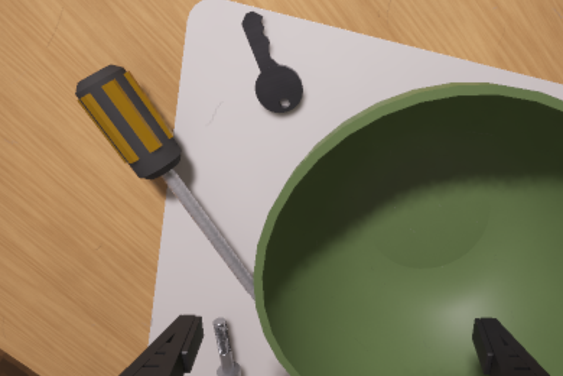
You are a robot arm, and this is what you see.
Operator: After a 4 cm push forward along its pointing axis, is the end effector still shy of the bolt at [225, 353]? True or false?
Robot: True
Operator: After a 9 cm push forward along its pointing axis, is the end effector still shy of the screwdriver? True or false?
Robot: False
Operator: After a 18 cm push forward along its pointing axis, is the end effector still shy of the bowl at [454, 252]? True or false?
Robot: False
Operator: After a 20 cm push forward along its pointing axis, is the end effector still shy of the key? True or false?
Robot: False
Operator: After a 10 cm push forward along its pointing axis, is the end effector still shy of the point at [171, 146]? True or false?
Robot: False
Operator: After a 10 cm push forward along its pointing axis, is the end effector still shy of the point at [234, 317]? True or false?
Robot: False
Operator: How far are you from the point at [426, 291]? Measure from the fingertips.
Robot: ~9.8 cm
